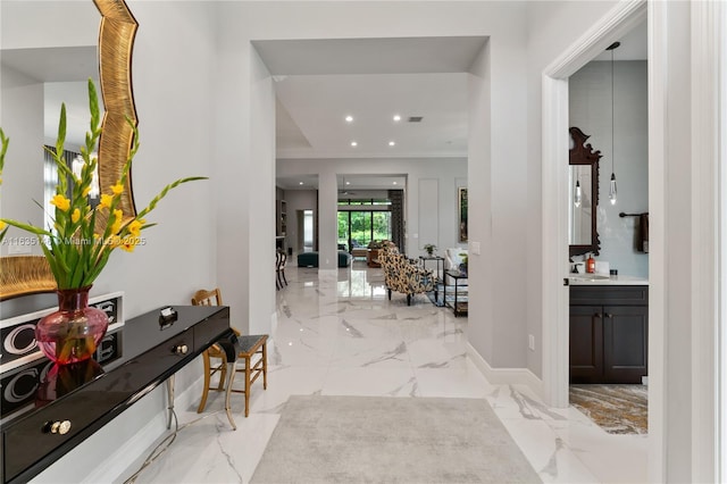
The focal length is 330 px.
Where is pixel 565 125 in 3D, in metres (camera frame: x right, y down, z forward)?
(1.52, -0.88, 2.51)

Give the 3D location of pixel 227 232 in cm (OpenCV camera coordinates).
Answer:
(-121, -9, 297)

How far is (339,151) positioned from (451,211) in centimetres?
358

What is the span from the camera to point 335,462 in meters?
1.89

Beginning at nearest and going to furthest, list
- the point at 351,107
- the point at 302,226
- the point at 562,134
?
the point at 562,134
the point at 351,107
the point at 302,226

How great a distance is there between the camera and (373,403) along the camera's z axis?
2545mm

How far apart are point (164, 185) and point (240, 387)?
5.64ft

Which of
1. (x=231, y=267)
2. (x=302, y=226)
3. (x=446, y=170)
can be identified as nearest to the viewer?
(x=231, y=267)

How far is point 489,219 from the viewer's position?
2.93 m

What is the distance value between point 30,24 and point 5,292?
1.05 meters

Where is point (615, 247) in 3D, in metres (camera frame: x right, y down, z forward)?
(2.62, 0.05, 3.46)

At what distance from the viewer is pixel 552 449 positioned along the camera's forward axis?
202 centimetres

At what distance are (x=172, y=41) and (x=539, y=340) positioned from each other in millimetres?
3531

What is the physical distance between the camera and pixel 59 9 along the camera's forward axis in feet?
4.82

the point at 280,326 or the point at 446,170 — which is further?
the point at 446,170

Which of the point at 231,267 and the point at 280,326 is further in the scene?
the point at 280,326

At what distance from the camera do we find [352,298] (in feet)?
21.4

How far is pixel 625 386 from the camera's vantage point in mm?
2799

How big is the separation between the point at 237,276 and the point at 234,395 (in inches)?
38.6

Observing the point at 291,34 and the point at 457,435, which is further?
the point at 291,34

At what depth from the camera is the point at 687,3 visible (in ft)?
4.60

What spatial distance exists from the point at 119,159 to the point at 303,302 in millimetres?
4532

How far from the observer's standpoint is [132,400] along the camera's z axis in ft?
4.19
